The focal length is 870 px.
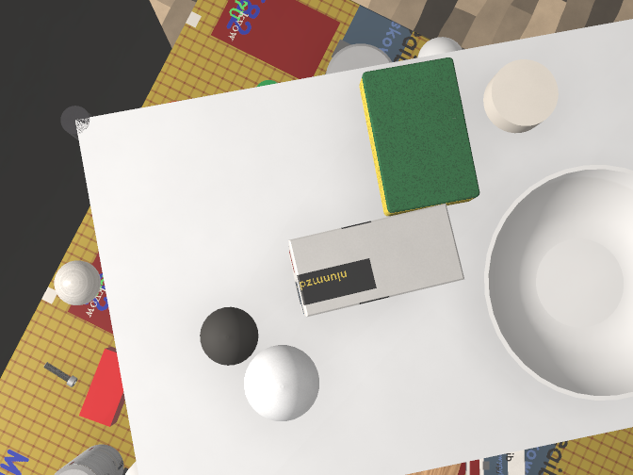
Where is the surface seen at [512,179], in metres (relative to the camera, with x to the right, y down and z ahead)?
(0.143, -0.042, 0.628)

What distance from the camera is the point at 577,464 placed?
3.401 ft

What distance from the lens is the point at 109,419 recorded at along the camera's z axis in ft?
3.236

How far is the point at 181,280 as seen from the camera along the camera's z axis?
0.616 m

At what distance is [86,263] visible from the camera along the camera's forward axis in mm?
1004

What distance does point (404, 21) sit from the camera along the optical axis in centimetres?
198.3

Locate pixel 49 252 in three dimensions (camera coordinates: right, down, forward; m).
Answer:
(-0.531, 0.029, 1.731)

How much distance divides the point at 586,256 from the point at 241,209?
0.250 metres

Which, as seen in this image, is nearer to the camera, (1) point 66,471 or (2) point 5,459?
(1) point 66,471

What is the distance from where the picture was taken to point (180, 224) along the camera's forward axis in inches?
24.35

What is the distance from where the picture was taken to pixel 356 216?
2.043 feet

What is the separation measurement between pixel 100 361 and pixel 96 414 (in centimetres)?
5.9

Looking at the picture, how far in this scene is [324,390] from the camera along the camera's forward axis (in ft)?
2.011

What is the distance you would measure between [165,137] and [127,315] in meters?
0.129

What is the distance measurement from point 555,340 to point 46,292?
0.645 m

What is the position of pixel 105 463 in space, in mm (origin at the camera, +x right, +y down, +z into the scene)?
(-229, 246, 948)

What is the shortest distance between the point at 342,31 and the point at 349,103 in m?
0.465

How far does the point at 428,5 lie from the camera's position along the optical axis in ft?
6.520

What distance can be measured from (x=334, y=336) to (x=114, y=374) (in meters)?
0.454
